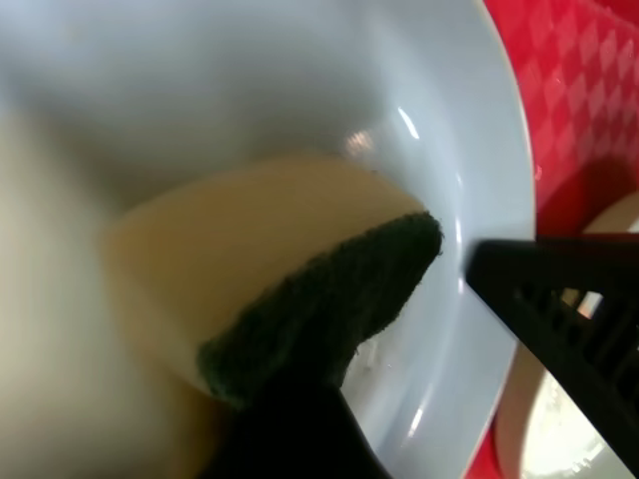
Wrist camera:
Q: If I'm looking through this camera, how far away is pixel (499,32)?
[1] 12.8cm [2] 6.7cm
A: 1
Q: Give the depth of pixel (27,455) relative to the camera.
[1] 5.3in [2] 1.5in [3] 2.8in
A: 3
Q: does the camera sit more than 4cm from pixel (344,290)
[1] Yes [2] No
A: 1
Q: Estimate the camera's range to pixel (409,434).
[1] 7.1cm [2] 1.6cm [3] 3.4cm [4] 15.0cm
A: 4
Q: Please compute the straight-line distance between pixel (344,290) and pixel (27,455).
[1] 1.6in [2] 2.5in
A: 2
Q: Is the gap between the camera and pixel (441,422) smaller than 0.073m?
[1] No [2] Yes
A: 1
